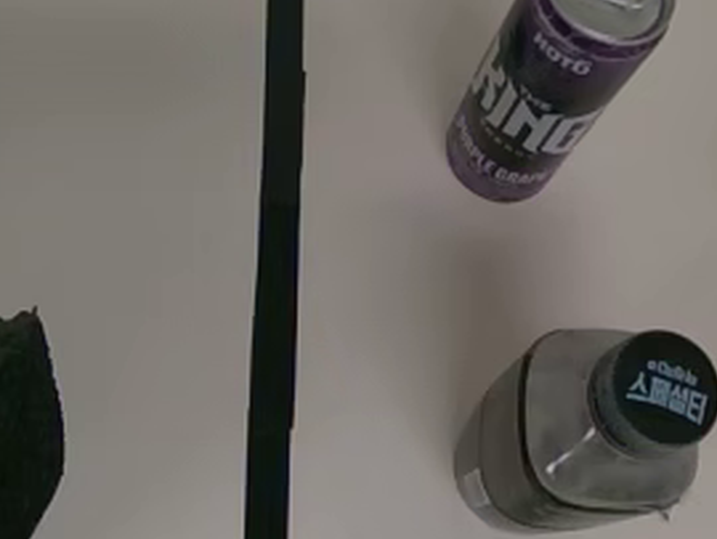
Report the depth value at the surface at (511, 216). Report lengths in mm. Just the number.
518
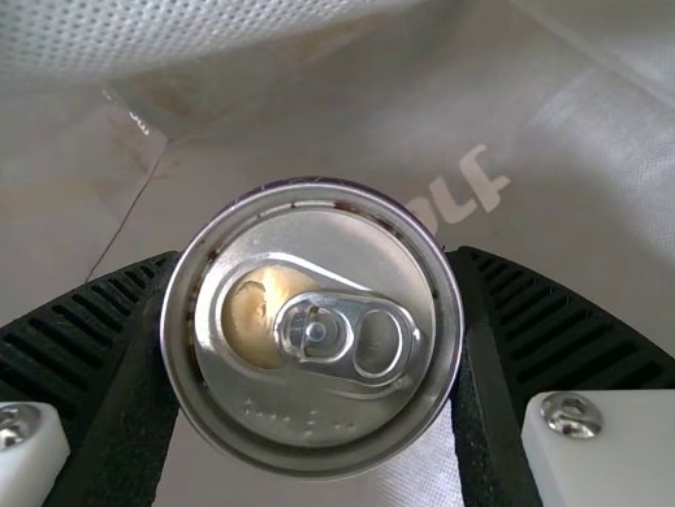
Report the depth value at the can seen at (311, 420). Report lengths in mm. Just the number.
95
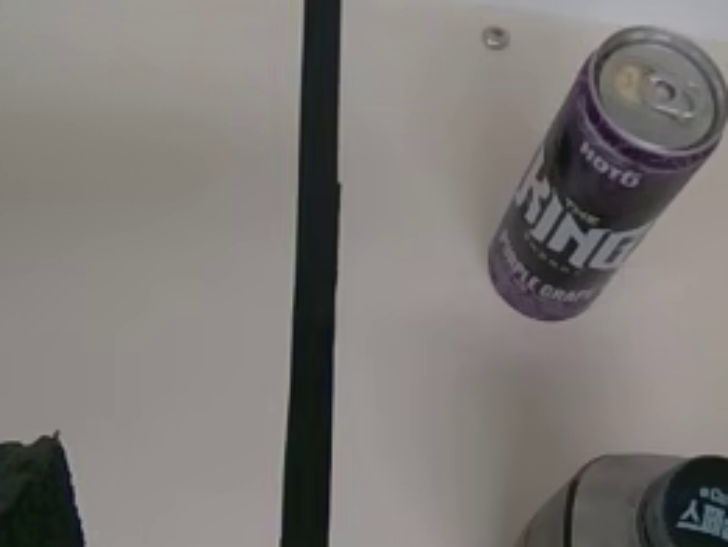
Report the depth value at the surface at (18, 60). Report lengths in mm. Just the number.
539
